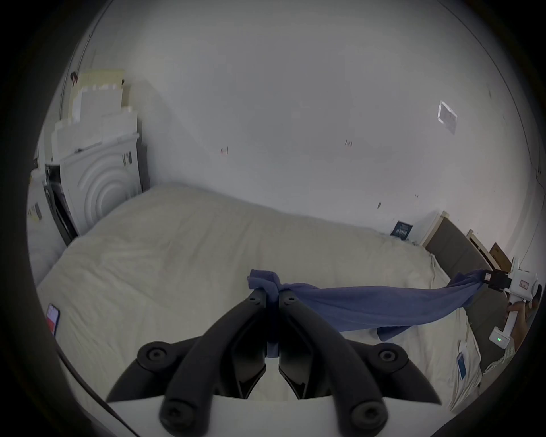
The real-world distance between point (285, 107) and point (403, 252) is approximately 1.06 metres.
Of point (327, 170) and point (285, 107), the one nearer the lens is point (285, 107).
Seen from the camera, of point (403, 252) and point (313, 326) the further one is point (403, 252).
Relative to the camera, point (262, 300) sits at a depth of 0.09 metres.
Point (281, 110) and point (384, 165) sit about 0.64 metres from each other.
